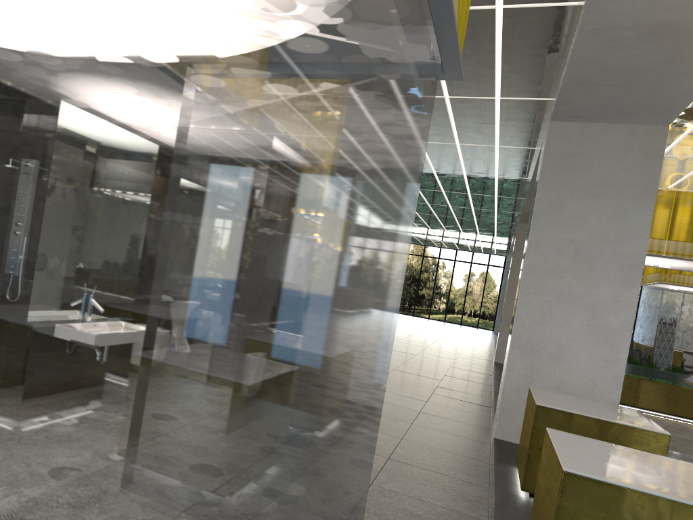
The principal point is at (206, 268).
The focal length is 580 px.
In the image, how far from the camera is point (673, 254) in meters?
15.1

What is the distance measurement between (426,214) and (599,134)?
19.1 m

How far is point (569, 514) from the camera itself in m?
4.12

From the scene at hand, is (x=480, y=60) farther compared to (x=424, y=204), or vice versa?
(x=424, y=204)

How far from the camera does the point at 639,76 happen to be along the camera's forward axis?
7.28m

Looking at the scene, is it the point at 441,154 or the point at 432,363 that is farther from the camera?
the point at 432,363

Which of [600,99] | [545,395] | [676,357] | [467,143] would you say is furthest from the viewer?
[676,357]

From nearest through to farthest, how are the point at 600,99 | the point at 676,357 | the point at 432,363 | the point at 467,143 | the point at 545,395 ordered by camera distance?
1. the point at 545,395
2. the point at 600,99
3. the point at 467,143
4. the point at 432,363
5. the point at 676,357

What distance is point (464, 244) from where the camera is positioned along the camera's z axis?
4082cm

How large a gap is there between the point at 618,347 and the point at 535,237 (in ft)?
6.80

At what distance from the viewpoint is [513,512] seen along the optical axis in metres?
6.37

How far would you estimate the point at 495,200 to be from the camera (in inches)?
841

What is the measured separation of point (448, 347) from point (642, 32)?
2025 centimetres

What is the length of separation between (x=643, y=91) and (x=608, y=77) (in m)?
0.72

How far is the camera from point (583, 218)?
9.31m

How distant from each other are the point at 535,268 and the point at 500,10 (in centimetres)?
429

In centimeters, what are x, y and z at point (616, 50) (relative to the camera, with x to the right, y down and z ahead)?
(477, -253, 670)

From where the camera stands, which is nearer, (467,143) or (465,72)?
(465,72)

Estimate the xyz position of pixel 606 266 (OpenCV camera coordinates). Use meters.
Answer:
(6.34, -0.04, 9.14)

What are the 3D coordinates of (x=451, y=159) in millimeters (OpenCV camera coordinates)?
(6691, -2981, 15755)

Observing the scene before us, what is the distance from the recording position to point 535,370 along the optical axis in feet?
31.1

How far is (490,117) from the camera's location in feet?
38.1

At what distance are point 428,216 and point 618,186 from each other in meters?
20.0
